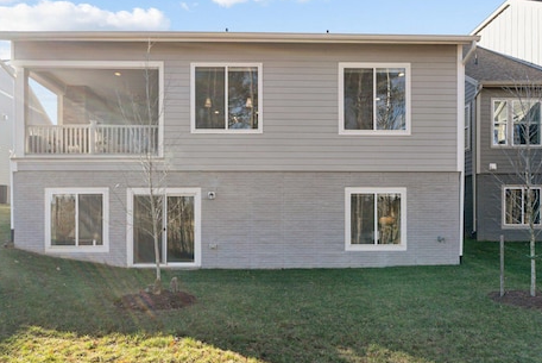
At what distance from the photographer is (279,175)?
29.8 ft

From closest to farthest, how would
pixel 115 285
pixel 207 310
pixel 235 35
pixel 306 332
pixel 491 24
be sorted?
pixel 306 332 < pixel 207 310 < pixel 115 285 < pixel 235 35 < pixel 491 24

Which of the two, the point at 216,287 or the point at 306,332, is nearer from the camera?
the point at 306,332

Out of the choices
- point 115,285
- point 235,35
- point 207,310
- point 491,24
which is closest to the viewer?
point 207,310

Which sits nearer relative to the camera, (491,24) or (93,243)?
(93,243)

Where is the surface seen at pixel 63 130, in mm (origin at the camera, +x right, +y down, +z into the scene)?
(-5166, -1270, 9223)

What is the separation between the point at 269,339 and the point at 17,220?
24.4ft

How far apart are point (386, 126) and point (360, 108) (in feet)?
2.56

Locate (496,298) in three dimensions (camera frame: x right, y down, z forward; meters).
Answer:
(3.82, 1.98, 6.37)

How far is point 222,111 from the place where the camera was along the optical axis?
908cm

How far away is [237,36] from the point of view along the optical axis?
8703 millimetres

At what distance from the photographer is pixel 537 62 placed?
15426mm

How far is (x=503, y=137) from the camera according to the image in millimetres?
13382

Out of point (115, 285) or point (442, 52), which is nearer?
point (115, 285)

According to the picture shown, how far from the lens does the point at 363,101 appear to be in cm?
931

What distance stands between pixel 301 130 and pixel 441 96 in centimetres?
354

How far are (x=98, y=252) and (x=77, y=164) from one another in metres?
2.16

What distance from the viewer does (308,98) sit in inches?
360

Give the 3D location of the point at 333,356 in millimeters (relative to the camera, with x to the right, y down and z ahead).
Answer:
(690, 1940, 4116)

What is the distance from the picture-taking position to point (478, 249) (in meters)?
11.6

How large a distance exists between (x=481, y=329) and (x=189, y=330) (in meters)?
3.90

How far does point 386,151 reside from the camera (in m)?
9.22

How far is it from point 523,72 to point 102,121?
14978 mm
